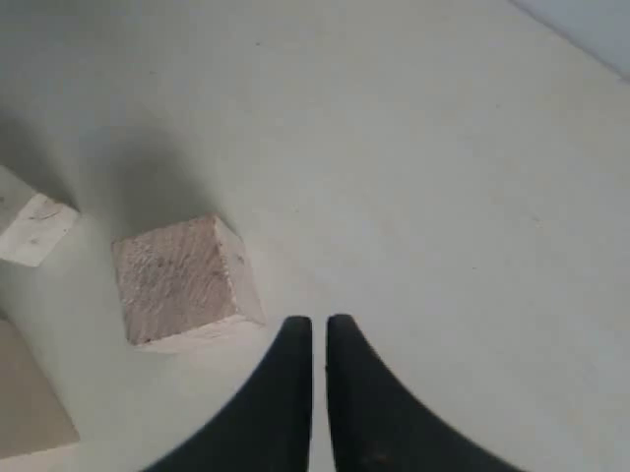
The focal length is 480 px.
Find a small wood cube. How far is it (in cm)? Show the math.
Position in the image: (184, 275)
Edges: (122, 302), (250, 268)
Span in the image = sqrt((250 - 122)**2 + (302 - 268)**2) = 132 px
Actual span ~ 6.5 cm
Depth = focal length * actual span / span in the image = 480 * 6.5 / 132 = 23.6 cm
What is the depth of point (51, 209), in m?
0.27
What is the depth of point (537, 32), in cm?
28.9
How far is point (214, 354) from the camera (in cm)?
25.2
